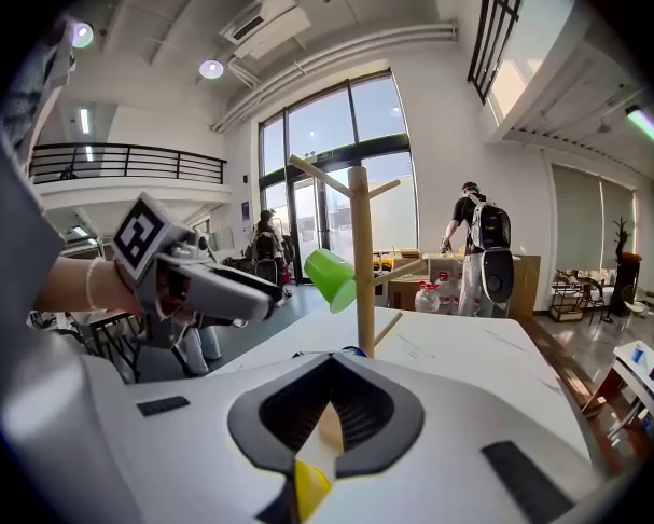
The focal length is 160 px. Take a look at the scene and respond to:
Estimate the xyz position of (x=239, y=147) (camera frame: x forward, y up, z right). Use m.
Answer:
(3.552, 3.058, -2.330)

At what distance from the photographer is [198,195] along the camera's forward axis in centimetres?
329.7

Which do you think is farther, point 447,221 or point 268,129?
point 268,129

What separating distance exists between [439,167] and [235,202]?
4508 millimetres

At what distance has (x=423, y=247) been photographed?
7.442ft

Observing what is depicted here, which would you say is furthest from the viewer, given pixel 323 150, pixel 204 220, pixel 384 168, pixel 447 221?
pixel 204 220

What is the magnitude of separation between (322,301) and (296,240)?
153.9cm

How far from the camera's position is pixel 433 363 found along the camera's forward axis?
275 mm

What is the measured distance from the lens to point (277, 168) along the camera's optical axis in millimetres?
3491

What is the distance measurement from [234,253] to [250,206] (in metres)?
1.349

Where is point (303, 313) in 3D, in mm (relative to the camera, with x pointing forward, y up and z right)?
(2347, -763, -356)

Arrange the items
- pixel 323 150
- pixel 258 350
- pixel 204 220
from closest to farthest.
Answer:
pixel 258 350, pixel 323 150, pixel 204 220

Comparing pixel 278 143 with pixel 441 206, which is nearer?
pixel 441 206

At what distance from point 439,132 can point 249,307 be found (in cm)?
319.6

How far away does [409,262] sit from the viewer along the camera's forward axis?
6.813 ft

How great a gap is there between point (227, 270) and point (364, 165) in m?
3.187

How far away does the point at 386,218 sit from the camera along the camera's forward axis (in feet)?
8.860

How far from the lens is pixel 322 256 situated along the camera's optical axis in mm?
221

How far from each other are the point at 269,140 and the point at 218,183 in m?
1.833

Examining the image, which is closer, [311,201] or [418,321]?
[418,321]

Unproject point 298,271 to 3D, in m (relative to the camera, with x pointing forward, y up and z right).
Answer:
(3.704, -0.210, -0.645)

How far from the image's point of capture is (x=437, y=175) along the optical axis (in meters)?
1.981

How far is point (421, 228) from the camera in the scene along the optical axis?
2.243 meters
